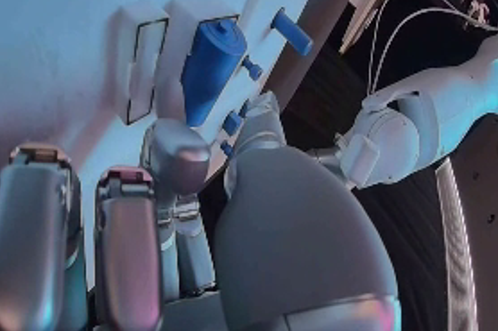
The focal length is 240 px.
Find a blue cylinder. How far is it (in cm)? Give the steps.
Position in the image: (217, 47)
Edge pixels: (184, 63), (228, 79)
Size in the image = √((228 - 184)² + (79 - 63)²) = 47 px
Physical size ≈ 2.7 cm
Distance = focal length · physical size / size in the image = 240 · 2.7 / 47 = 13.8 cm
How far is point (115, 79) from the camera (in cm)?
12.2
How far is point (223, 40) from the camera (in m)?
0.13
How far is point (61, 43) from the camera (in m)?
0.08
